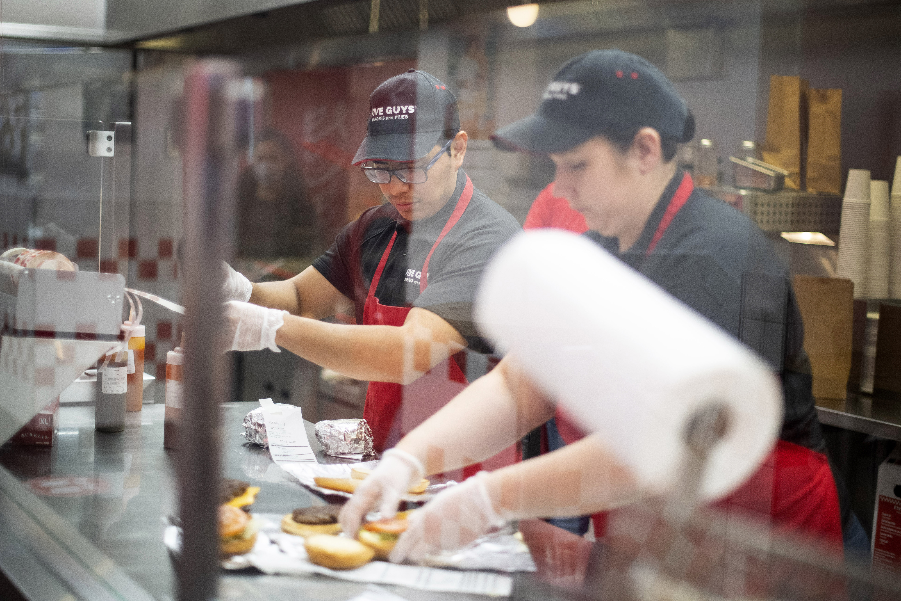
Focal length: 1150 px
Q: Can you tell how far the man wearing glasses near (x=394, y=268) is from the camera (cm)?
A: 201.2 centimetres or so.
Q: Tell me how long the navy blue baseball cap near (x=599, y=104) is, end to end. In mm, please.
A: Looks like 272 millimetres.
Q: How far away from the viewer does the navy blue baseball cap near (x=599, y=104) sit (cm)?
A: Estimated at 160.7 centimetres.
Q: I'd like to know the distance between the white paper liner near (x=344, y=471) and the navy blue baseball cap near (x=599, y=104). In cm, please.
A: About 73.7 centimetres apart.
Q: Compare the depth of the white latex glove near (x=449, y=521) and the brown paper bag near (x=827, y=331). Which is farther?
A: Looks like the brown paper bag.
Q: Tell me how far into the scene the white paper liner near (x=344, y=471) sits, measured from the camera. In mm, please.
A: The camera is 1902 millimetres from the white paper liner near (x=344, y=471).
